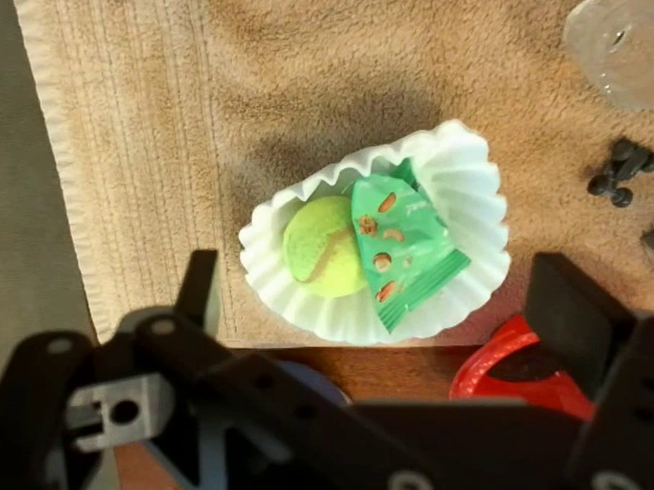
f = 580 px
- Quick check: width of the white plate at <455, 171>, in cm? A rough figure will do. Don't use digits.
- sixteen centimetres
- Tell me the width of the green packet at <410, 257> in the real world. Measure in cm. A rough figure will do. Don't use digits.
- five centimetres
